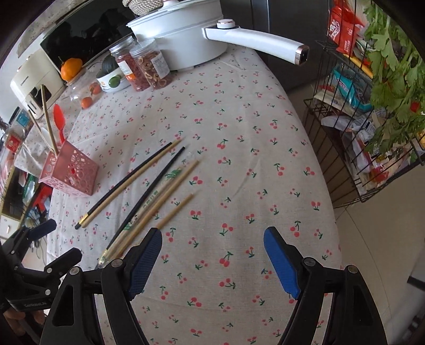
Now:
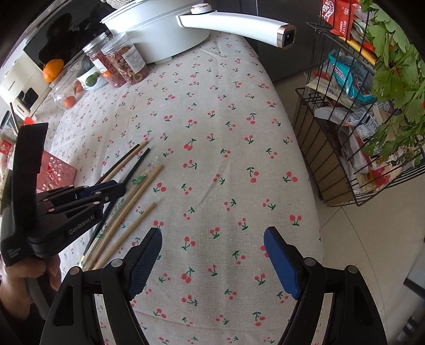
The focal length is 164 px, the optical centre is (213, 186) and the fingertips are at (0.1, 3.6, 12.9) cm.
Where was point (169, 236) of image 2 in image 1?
[207, 223]
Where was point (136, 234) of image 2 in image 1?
[171, 225]
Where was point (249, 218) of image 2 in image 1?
[279, 205]
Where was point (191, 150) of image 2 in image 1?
[223, 148]
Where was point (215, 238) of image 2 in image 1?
[251, 223]
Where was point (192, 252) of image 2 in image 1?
[230, 237]
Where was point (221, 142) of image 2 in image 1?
[250, 142]
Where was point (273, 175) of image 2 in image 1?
[295, 170]
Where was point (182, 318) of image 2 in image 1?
[219, 304]
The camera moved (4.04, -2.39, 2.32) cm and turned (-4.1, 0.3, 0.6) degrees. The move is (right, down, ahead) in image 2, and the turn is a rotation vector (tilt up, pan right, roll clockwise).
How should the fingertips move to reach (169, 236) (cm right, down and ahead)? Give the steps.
Match in image 1: (207, 223)
Lens distortion: small
With the camera's turn undone = (207, 223) rotated by (4.1, -0.3, -0.6) degrees = (207, 211)
Shift in x = 207 - 169 = 38 px
Pixels from centre = 207 - 213 = -6 px
Depth = (focal length * move right - pixels from centre * move ahead) / shift = (164 * 4.04 - (-6) * 2.32) / 38 = (662.56 - (-13.92)) / 38 = 676.48 / 38 = 17.8 cm
Right of the camera: about -5.1 cm
Down from the camera: about 5.7 cm
From the fingertips = (right, down, depth) - fingertips = (-5.1, 5.7, 17.8) - (0.1, 3.6, 12.9) = (-5.2, 2.1, 4.9) cm
Between the fingers? no
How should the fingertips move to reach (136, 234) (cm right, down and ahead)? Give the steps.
Match in image 1: (171, 225)
Lens distortion: too large to triangulate
Estimated depth: about 17.7 cm
Right of the camera: about -9.3 cm
Down from the camera: about 5.8 cm
From the fingertips = (right, down, depth) - fingertips = (-9.3, 5.8, 17.7) - (0.1, 3.6, 12.9) = (-9.4, 2.2, 4.8) cm
Between the fingers? no
